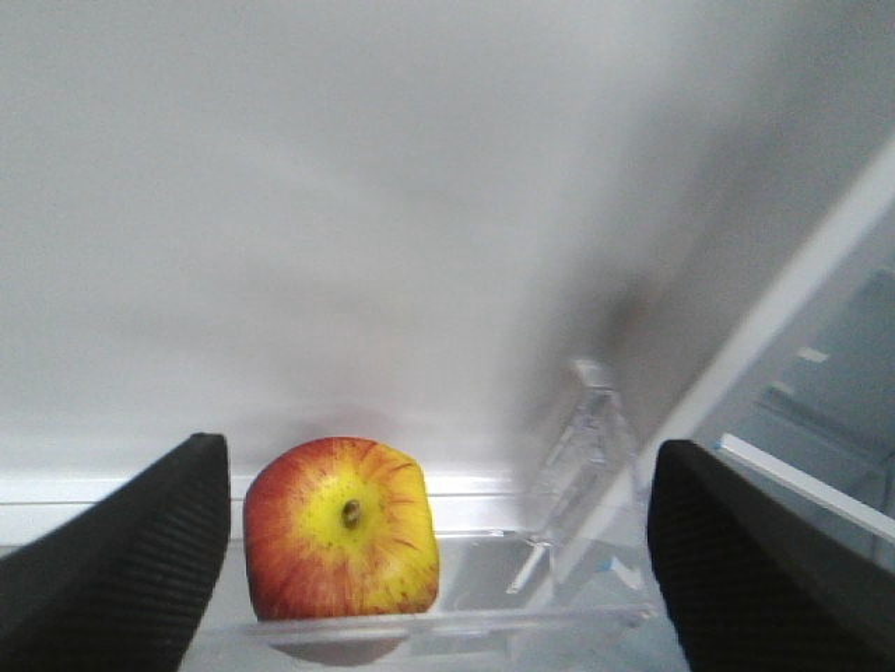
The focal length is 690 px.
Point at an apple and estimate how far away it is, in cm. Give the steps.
Position in the image: (337, 517)
Opposite edges: (243, 532), (431, 521)
Apparent size = √((431 − 243)² + (532 − 521)²) = 188 px
Actual size ≈ 6.0 cm
Depth = focal length × actual size / apparent size = 690 × 6.0 / 188 = 22.0 cm
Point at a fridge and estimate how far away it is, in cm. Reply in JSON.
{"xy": [520, 244], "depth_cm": 22.2}
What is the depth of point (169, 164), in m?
0.186
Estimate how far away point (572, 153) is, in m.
0.204
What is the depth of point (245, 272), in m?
0.210
